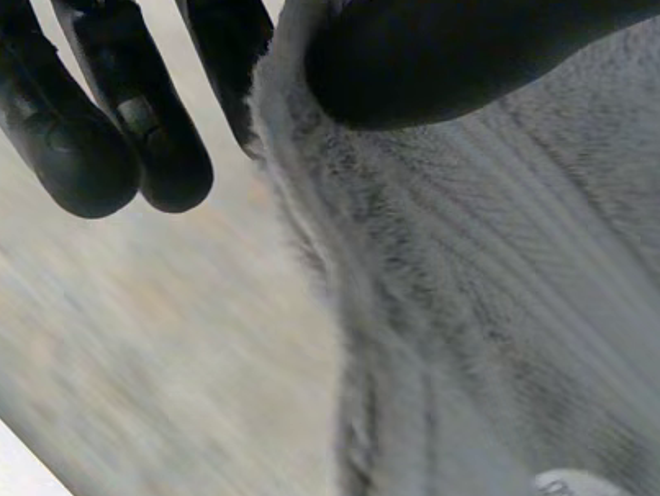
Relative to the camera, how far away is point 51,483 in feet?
1.835

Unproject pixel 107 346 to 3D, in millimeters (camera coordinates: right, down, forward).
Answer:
(-204, 90, 577)

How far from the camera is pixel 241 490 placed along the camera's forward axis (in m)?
0.565

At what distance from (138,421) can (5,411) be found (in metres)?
0.128

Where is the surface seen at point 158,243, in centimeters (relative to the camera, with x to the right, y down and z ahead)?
(-15.8, -0.5, 57.9)

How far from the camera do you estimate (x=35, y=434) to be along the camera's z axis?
57.5 centimetres

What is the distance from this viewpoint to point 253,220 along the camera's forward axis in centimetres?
57.7

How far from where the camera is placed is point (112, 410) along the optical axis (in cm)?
57.4

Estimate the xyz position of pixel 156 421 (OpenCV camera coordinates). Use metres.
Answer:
(-0.156, 0.155, 0.571)

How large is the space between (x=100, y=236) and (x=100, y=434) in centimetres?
18.0

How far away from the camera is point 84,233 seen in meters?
0.583

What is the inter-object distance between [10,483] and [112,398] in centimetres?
11.0

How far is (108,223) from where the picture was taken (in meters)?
0.583

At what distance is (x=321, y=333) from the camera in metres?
0.570

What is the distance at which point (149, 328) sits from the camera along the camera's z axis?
0.576 m
